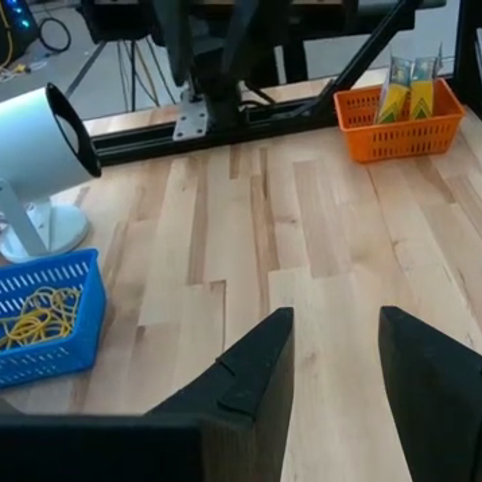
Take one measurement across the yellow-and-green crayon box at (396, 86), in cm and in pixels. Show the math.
Real size ≈ 7.7 cm
Endpoints: (387, 123), (403, 60)
Size in the image = √((403 - 387)² + (123 - 60)²) = 65 px
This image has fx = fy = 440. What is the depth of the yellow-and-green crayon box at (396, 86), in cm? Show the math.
Distance from the camera = focal length · real size / size in the image = 440 · 7.7 / 65 = 52.1 cm
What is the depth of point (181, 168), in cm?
62.7
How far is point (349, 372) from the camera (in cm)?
35.4
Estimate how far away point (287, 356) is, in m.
0.084
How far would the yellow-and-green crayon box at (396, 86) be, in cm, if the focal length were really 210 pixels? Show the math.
Distance from the camera = focal length · real size / size in the image = 210 · 7.7 / 65 = 24.9 cm
